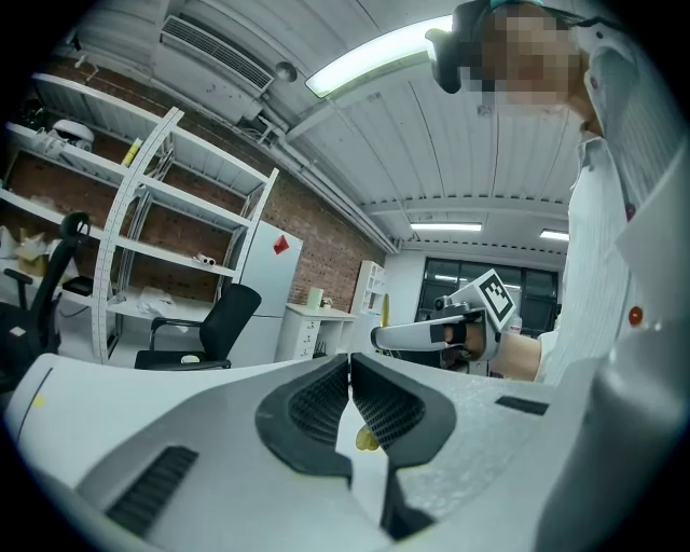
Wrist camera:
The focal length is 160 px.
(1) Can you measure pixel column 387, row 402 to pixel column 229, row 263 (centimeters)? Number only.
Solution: 189.3
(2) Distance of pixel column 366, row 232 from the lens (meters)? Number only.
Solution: 3.635
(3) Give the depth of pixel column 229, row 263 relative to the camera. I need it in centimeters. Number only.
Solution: 148.3
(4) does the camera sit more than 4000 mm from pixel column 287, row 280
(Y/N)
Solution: N.
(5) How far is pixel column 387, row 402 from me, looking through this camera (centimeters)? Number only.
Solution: 7.3
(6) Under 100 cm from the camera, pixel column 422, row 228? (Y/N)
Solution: N.
